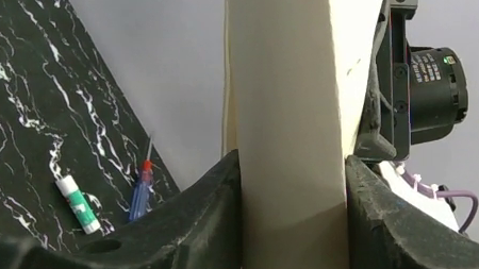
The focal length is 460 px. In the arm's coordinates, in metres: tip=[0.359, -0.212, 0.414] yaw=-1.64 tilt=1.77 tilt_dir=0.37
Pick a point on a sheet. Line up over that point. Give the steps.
Sheet: pixel (283, 55)
Where the gripper would land: left of the picture
Error right in the picture: about -0.039 m (measured in the arm's xy plane; from this camera angle, the point appears right of the landing spot)
Error up in the picture: about -0.027 m
Picture right, in the arm's axes = (cos(yaw), sin(yaw)) = (cos(-1.64), sin(-1.64)) = (-0.069, -0.998)
Picture up, in the arm's axes = (-sin(yaw), cos(yaw)) = (0.998, -0.069)
Move = error right * picture right + error up * picture up = -0.039 * (-0.069, -0.998) + (-0.027) * (0.998, -0.069) = (-0.024, 0.041) m
Target = tip + move = (0.359, -0.212) + (-0.024, 0.041) = (0.335, -0.171) m
Distance to move = sqrt((-0.024)^2 + 0.041^2) = 0.048 m
Lined up before moving (within 0.02 m)? 0.048 >= 0.02, so no
